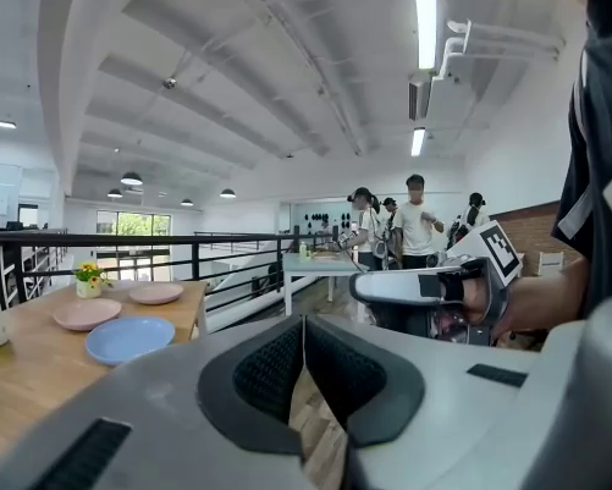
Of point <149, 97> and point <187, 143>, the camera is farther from point <187, 143>.
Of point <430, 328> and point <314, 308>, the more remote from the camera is point <314, 308>.
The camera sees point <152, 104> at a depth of 2.48 meters.
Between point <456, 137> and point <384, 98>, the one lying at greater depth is point <456, 137>.
